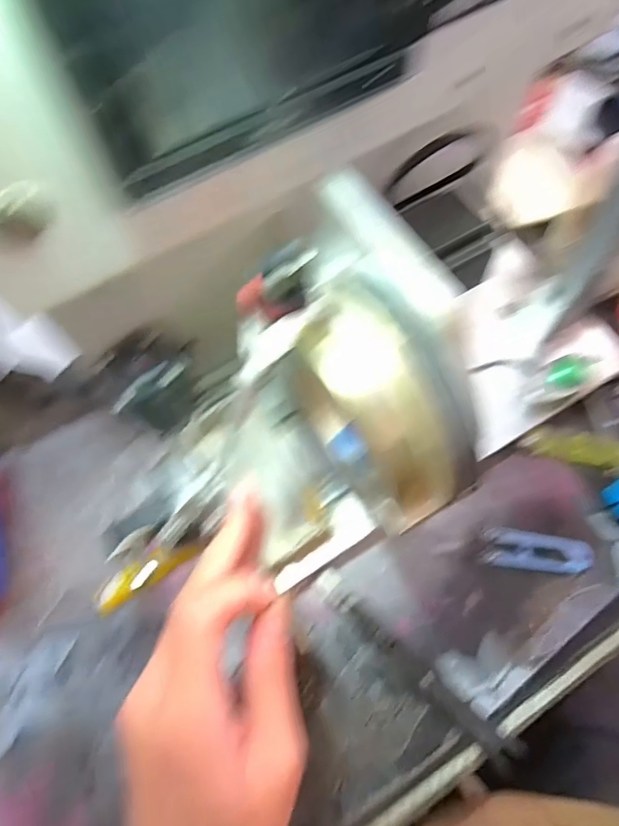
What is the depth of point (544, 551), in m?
0.346
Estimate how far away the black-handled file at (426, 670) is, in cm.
32.6
